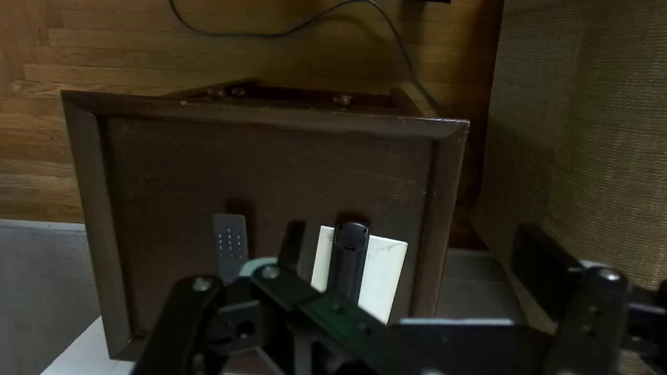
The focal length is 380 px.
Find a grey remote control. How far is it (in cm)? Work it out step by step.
Pixel: (230, 235)
Endpoints: (216, 249), (247, 246)
Size in pixels = sqrt((247 - 216)^2 + (249 - 246)^2) = 31 px
Actual size: about 4.6 cm
Depth = focal length * actual size / size in pixels = 380 * 4.6 / 31 = 56.4 cm
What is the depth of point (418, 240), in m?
0.535
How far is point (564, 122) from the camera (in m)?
0.795
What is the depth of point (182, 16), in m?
1.112
